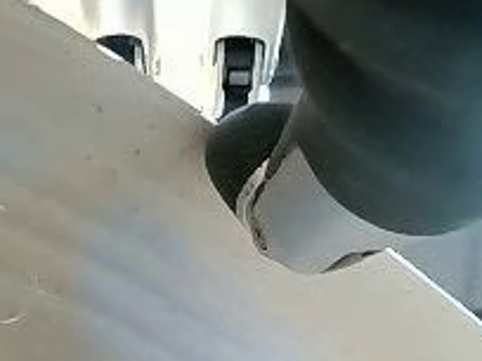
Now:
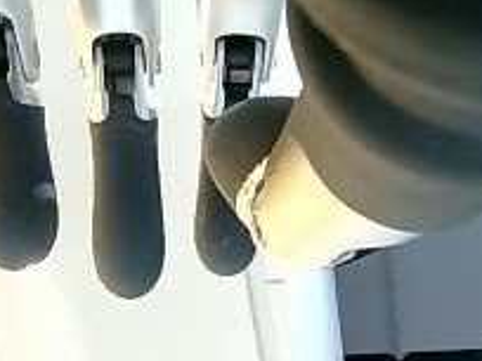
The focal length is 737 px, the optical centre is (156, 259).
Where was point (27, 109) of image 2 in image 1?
moved
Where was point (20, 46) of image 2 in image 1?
moved
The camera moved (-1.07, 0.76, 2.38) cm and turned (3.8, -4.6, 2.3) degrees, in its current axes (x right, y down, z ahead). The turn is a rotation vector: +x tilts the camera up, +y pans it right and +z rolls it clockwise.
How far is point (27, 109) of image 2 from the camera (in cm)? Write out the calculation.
Match in image 1: it moved, so can't triangulate
Depth by eye ≈ 15.0 cm
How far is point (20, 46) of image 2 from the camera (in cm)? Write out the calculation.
Match in image 1: it moved, so can't triangulate
Depth by eye ≈ 14.7 cm
